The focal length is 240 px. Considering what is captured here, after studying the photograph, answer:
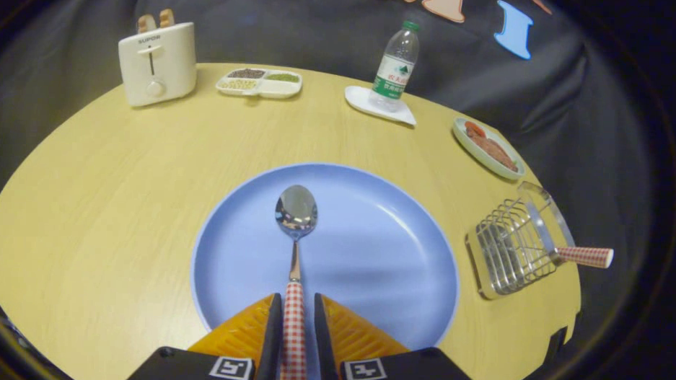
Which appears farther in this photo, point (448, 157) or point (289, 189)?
point (448, 157)

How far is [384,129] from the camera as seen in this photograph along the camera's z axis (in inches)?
15.92

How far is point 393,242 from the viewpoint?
0.21m

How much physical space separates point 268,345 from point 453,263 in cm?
16.4

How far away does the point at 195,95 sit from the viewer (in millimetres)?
347

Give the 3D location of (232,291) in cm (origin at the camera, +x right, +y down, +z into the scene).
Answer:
(-7.3, 8.2, 14.0)

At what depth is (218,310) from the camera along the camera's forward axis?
12.3cm

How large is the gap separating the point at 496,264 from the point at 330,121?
1.076 feet

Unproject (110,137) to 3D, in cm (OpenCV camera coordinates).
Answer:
(-33.6, -10.3, 22.3)

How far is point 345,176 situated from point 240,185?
0.329 ft

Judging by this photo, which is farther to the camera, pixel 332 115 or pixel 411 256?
pixel 332 115

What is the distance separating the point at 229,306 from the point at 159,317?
64mm

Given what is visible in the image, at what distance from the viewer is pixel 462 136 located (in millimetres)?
443

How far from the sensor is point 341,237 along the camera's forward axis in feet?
0.66

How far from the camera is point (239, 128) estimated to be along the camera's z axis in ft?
0.98

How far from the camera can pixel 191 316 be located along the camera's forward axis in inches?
4.92

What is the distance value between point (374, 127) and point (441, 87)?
0.45 m

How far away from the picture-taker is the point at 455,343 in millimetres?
152

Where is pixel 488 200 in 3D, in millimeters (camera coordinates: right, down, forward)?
(249, 14, 335)

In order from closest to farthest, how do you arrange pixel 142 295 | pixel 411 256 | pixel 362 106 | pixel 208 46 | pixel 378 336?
pixel 378 336 < pixel 142 295 < pixel 411 256 < pixel 362 106 < pixel 208 46

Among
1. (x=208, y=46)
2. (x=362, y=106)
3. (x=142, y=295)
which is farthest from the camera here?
(x=208, y=46)

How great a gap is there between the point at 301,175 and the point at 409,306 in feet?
0.54

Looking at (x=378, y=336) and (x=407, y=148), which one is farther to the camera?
(x=407, y=148)
